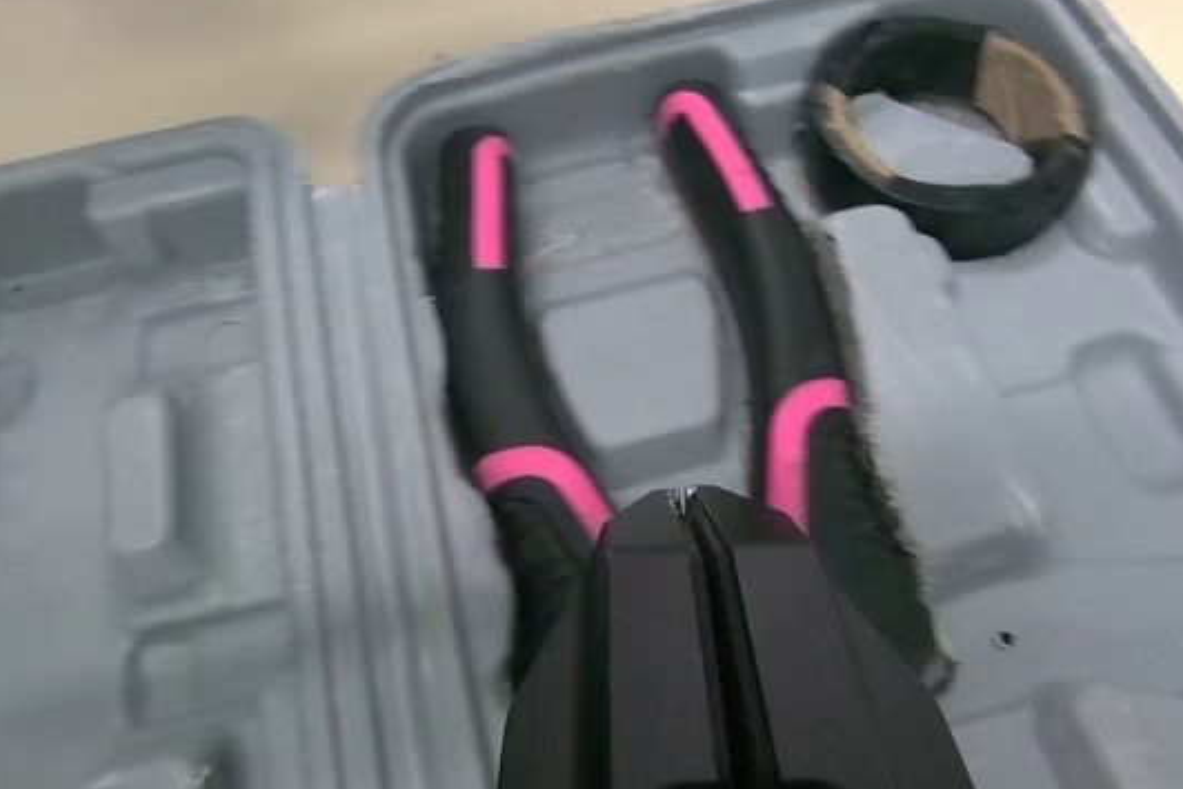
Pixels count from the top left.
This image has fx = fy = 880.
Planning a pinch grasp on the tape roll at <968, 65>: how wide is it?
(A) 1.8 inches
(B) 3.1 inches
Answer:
(A)
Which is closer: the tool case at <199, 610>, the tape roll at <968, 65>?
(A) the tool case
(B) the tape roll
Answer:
(A)
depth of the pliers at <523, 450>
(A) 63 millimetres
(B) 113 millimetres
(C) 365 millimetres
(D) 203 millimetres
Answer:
(B)
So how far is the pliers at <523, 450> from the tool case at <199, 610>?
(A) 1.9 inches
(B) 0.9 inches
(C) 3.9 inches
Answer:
(A)
